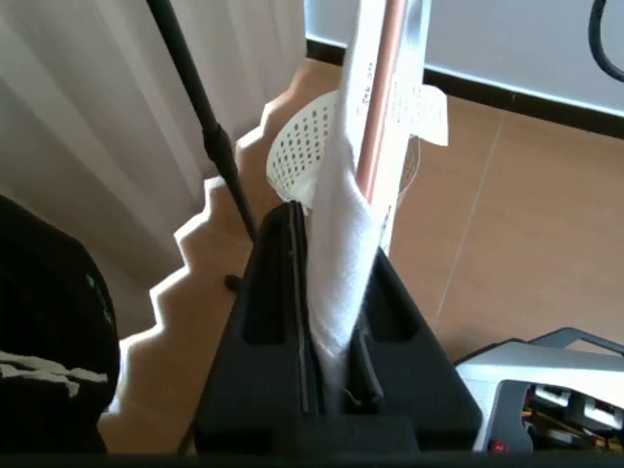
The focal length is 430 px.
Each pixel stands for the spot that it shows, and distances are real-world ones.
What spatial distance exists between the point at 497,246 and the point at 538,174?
10.93 inches

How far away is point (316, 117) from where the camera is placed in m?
1.164

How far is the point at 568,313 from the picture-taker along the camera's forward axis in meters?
1.181

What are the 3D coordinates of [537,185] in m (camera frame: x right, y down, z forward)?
(0.685, -0.150, 1.330)

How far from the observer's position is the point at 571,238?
126.1 cm

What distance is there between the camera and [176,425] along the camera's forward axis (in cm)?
108.9

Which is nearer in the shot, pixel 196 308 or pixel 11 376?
pixel 11 376

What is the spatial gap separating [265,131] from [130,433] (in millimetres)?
987

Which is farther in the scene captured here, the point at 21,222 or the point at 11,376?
the point at 21,222

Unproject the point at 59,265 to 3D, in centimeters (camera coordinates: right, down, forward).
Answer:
(-32.4, 4.0, 51.3)

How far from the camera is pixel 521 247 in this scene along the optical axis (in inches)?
49.72

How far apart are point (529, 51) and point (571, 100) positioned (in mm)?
217

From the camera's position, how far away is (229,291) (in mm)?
1248

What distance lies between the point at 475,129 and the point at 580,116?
291mm

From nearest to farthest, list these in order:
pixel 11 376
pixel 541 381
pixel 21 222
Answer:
pixel 11 376, pixel 21 222, pixel 541 381

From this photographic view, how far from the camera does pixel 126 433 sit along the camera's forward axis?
1087mm

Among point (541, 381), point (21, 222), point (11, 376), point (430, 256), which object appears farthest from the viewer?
point (430, 256)

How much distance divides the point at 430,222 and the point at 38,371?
114.4 cm

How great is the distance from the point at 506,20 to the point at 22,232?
1.227m

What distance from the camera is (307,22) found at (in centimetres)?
137.3

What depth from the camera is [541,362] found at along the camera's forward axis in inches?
36.32

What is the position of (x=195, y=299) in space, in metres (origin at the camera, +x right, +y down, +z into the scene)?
(-0.351, 0.195, 1.243)
